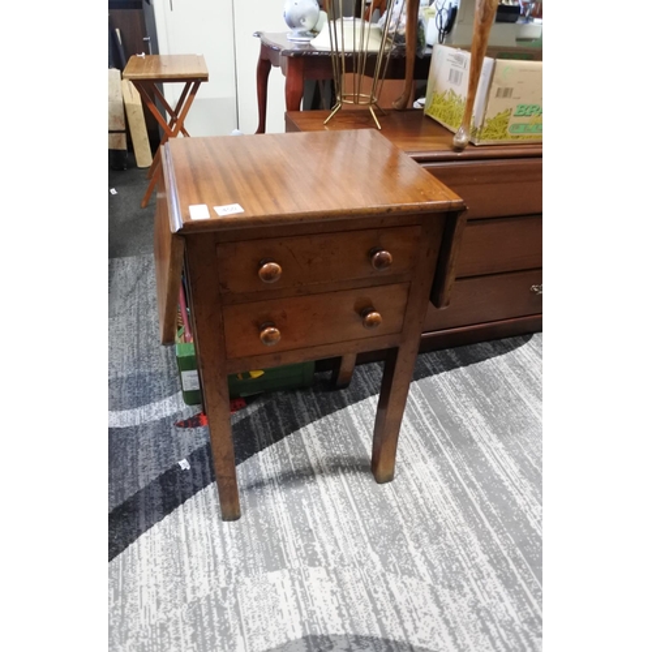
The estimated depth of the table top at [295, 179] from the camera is 143 cm.
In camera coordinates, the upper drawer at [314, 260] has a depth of 139 cm.
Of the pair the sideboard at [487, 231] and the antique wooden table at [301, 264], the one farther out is the sideboard.
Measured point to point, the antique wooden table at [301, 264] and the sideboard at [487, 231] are 74 cm apart.
